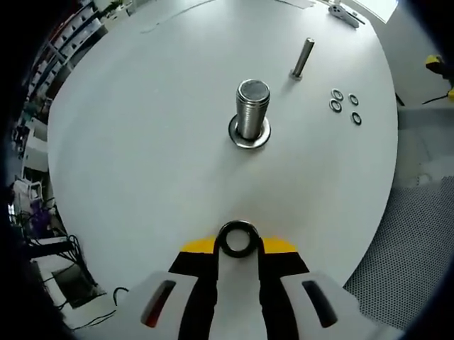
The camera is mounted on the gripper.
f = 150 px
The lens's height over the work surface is 13.8 cm.
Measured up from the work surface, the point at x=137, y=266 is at 0.0 cm.
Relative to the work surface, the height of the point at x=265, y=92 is 7.0 cm.
